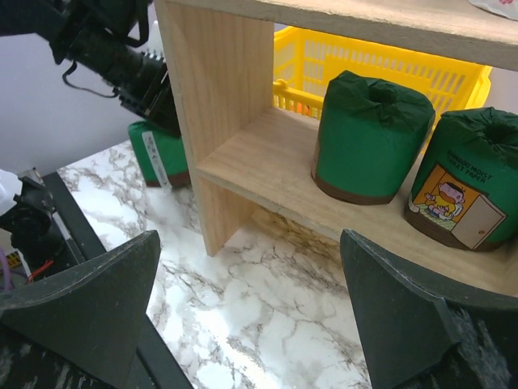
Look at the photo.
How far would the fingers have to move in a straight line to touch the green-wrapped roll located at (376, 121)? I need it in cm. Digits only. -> 21
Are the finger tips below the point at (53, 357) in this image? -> no
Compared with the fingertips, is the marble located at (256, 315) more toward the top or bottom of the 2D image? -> bottom
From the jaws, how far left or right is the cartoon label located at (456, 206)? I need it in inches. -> right by 8
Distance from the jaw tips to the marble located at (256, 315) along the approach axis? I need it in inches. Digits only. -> 4
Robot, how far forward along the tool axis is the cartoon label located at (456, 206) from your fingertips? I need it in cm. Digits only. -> 10
